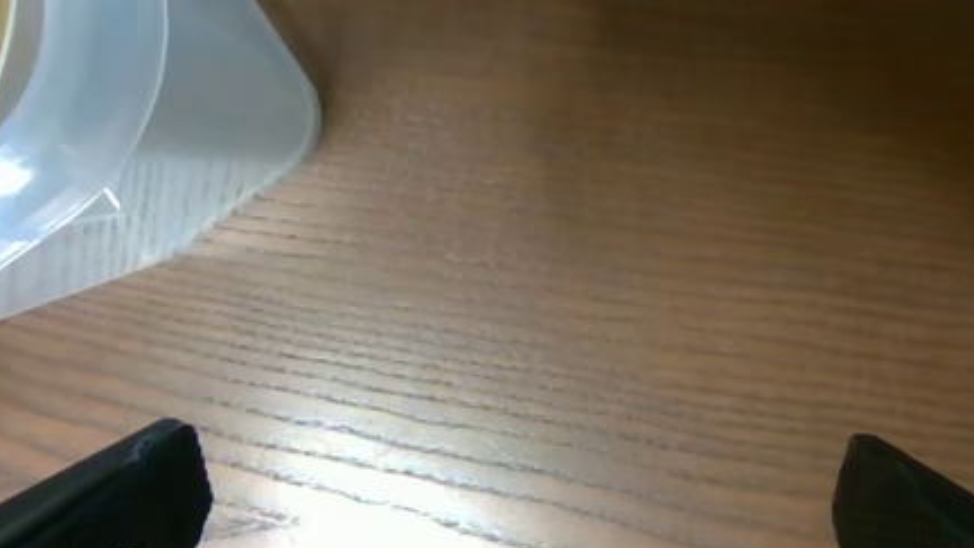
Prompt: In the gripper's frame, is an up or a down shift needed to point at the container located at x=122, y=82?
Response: up

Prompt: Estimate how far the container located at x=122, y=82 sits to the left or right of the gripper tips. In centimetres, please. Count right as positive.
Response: -4.6

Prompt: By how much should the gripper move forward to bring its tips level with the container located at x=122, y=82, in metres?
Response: 0.014

